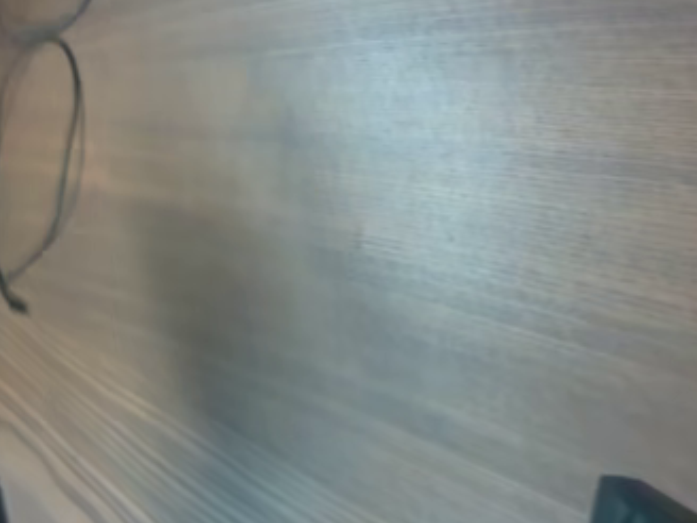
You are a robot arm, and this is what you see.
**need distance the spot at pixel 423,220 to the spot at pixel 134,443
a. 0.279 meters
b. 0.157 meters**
a

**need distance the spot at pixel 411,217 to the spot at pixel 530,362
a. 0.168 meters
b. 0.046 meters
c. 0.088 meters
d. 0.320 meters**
c

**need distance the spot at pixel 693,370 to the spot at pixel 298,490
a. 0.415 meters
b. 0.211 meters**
b

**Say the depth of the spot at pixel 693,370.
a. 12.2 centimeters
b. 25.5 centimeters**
b

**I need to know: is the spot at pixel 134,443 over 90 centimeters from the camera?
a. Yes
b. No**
b

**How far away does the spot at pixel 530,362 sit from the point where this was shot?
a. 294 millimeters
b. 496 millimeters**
a

